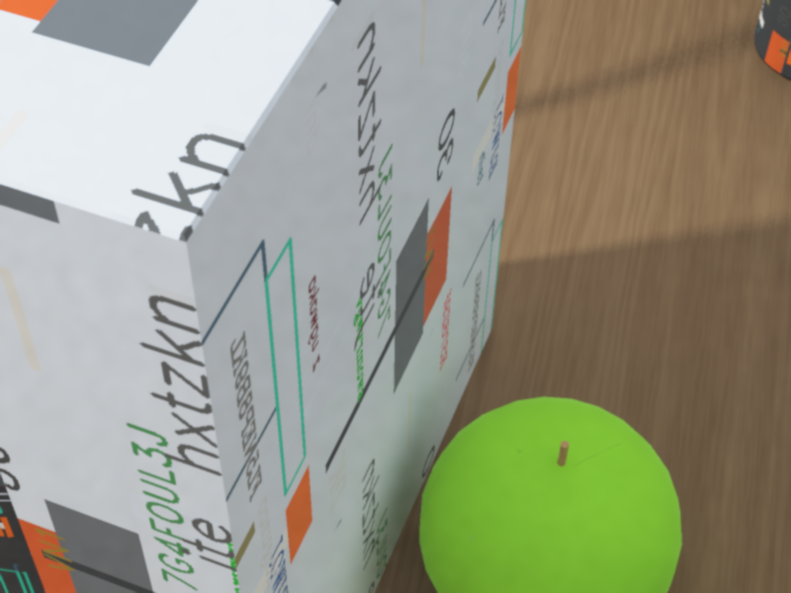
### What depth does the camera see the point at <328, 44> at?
27.1 centimetres.

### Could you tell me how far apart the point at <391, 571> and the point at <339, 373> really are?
16.0 centimetres.

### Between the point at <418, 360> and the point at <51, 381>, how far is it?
17.4 centimetres.

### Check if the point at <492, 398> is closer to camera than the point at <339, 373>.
No.

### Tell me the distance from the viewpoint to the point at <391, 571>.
49.4 centimetres.

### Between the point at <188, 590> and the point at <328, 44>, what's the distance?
13.8 centimetres.

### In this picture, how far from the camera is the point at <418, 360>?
44.2 centimetres.

